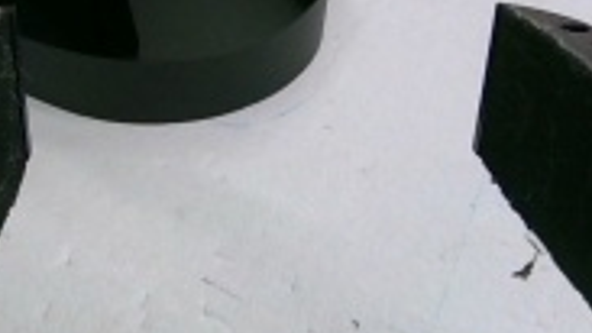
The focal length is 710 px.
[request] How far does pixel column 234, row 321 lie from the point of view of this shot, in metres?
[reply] It's roughly 0.208 metres from the lens.
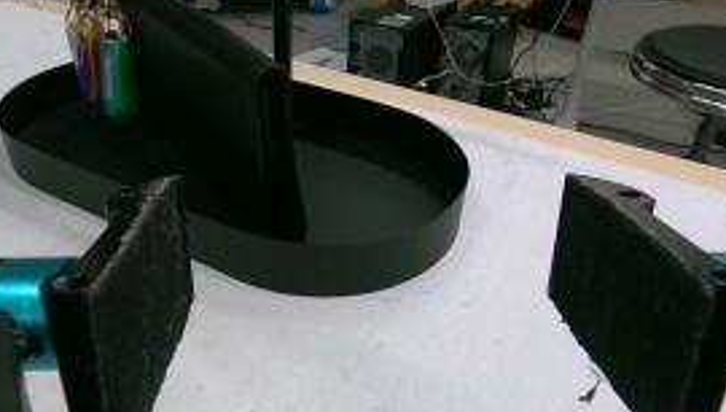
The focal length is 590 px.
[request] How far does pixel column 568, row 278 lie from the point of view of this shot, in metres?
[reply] It's roughly 0.112 metres from the lens.
